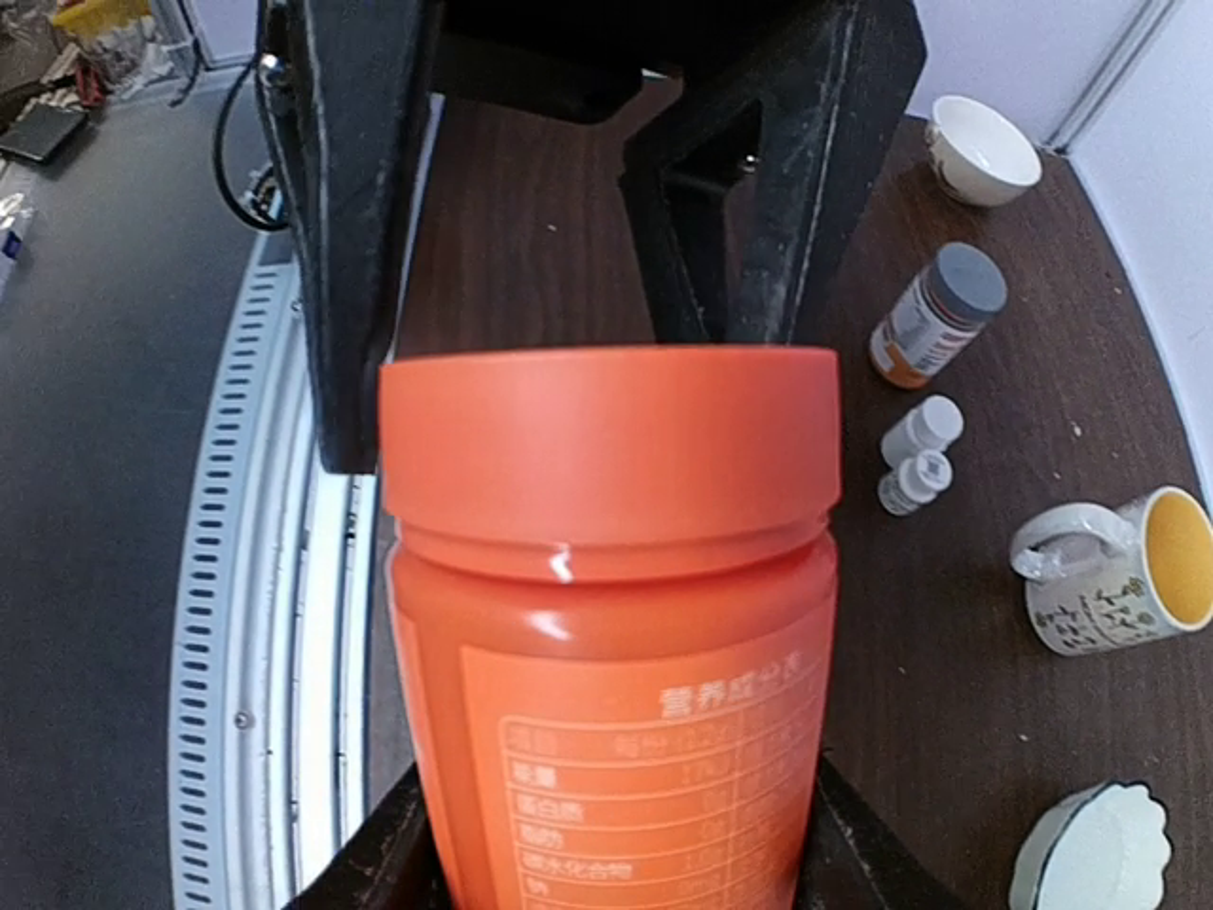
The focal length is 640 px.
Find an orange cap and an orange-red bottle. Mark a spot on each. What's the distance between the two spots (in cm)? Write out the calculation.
Orange cap: pixel (664, 454), depth ≈ 5.1 cm
Orange-red bottle: pixel (613, 564), depth ≈ 5.1 cm
Difference in the image plane ≈ 1.0 cm
Depth difference = 5.1 - 5.1 = 0.0 cm
Total distance = √(difference in the image plane² + depth difference²) = √(1.0² + 0.0²) = 1.0 cm
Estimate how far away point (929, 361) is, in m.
0.389
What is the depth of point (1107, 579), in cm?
29.5
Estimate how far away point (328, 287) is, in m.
0.061
